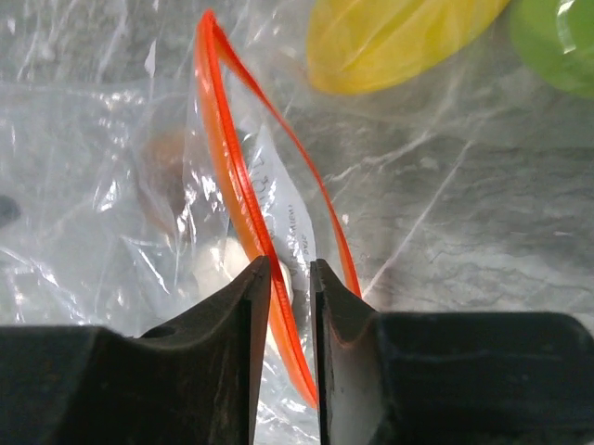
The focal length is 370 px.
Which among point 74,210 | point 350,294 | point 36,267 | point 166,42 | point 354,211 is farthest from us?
point 36,267

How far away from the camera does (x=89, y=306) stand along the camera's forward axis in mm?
342

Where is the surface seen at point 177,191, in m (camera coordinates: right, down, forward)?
(-0.092, -0.021, 0.265)

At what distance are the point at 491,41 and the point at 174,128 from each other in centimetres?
19.9

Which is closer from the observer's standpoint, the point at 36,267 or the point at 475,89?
the point at 475,89

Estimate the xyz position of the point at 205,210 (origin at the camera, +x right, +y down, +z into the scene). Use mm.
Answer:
(-68, -6, 253)

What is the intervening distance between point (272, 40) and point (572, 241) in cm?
18.6

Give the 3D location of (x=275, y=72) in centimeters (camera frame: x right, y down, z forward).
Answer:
(-1.7, -8.6, 21.4)

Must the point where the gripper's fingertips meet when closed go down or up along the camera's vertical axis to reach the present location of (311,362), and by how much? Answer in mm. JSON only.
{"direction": "down", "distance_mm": 73}

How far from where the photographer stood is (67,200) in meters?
0.33

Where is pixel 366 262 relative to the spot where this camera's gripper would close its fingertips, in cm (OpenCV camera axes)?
(3.8, 0.8, 5.8)

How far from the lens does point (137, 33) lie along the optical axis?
0.845 feet

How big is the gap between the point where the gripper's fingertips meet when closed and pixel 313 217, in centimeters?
6.9

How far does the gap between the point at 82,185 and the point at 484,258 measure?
1.042 feet

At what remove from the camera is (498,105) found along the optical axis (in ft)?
0.54

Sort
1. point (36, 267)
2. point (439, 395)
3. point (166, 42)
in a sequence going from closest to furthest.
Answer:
point (439, 395), point (166, 42), point (36, 267)

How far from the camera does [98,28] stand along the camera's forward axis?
0.900 ft

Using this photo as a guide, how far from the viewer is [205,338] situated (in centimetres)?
6.6

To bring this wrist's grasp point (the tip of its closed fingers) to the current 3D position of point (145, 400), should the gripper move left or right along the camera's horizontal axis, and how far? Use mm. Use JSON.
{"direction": "left", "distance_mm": 16}

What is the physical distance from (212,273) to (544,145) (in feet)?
0.70

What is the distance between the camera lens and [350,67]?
5.78 inches

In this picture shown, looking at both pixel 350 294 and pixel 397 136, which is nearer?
pixel 350 294

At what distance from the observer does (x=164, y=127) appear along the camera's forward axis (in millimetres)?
260

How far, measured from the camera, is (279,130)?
21.4 centimetres

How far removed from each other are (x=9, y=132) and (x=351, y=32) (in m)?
0.37

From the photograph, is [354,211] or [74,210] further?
[74,210]

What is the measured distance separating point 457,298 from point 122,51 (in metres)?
0.28
